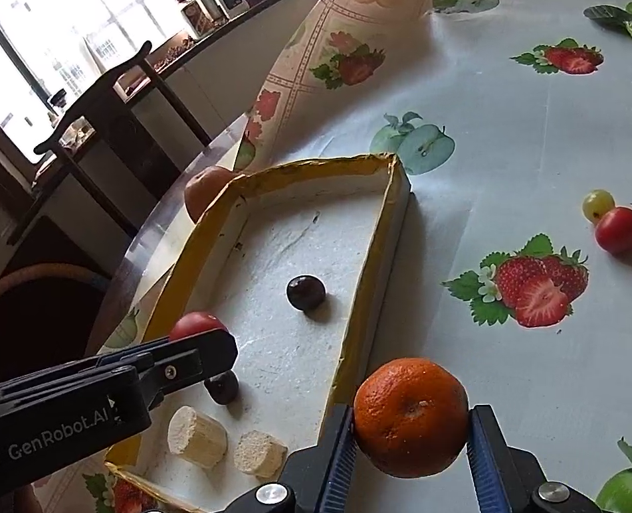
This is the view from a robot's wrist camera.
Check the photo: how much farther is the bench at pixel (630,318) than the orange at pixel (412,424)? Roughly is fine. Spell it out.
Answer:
eight centimetres
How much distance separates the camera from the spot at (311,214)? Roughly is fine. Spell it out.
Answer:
thirty-eight centimetres
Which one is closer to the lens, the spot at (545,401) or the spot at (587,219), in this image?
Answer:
the spot at (545,401)
